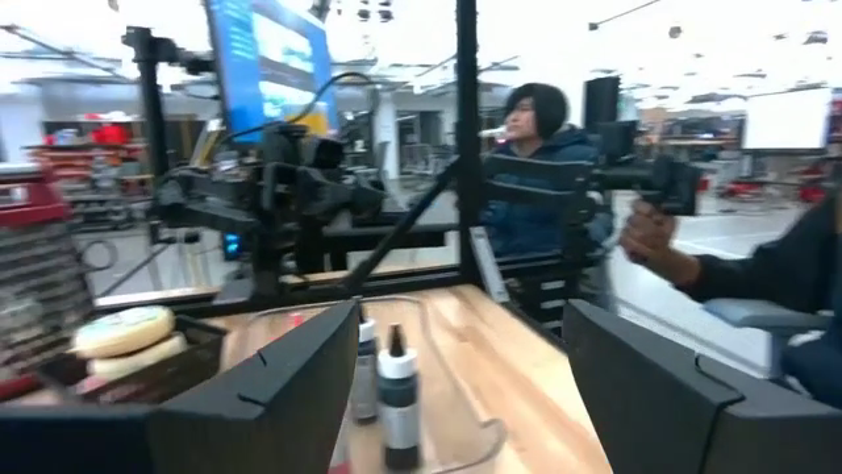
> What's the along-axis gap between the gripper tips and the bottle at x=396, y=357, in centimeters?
Approximately 18.5 cm.
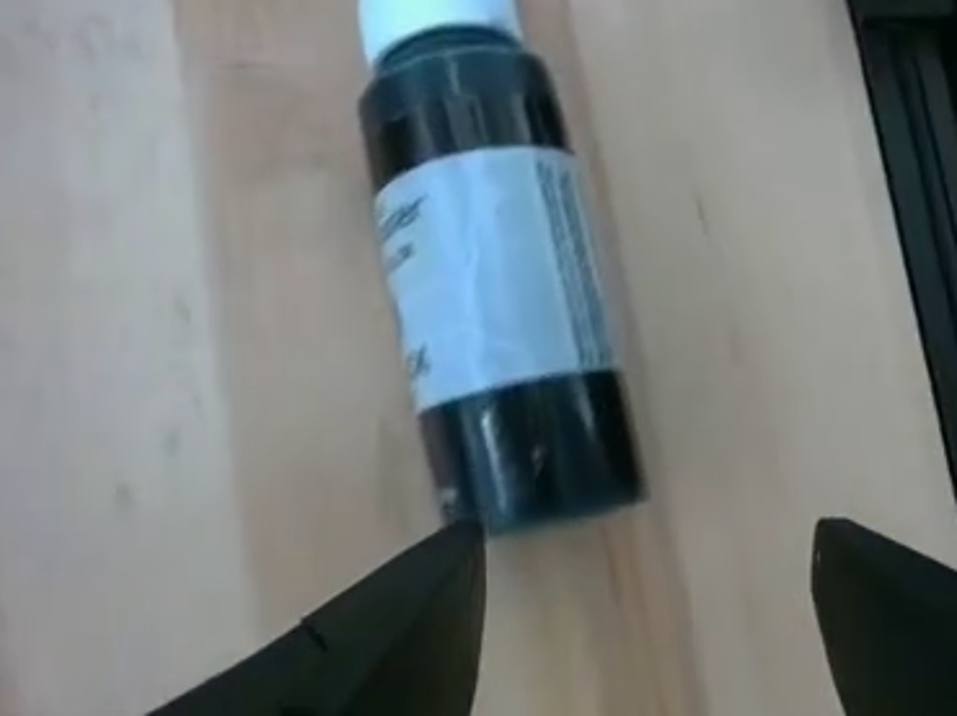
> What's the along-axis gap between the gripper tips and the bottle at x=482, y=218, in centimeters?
Approximately 3.4 cm.
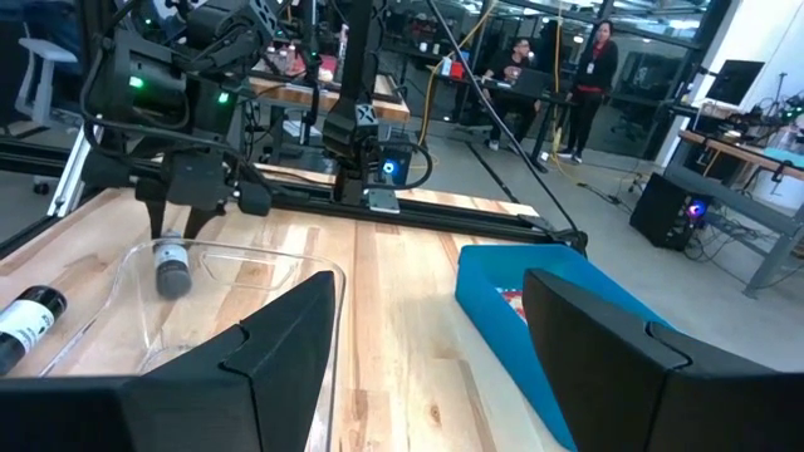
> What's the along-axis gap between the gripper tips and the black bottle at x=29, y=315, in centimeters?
Approximately 18.4 cm.
